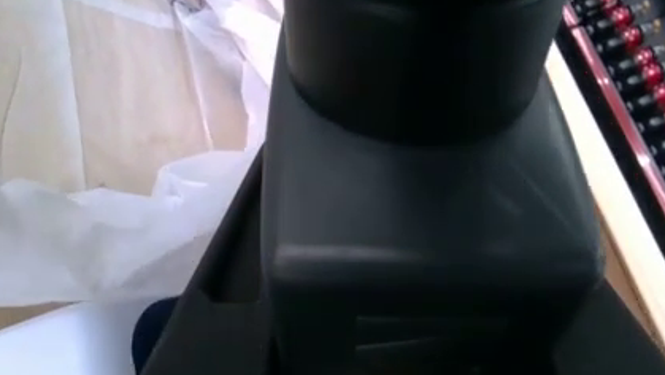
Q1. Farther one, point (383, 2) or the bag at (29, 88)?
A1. The bag at (29, 88).

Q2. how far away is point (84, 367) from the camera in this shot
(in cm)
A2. 11.8 cm.

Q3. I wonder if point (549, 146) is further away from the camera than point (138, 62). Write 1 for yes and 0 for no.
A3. 0

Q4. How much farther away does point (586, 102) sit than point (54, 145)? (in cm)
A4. 9.9 cm.

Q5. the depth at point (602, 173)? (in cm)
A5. 28.2 cm.

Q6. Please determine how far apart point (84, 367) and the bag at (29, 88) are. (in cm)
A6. 12.3 cm.

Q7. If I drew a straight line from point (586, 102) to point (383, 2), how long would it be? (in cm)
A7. 28.1 cm.

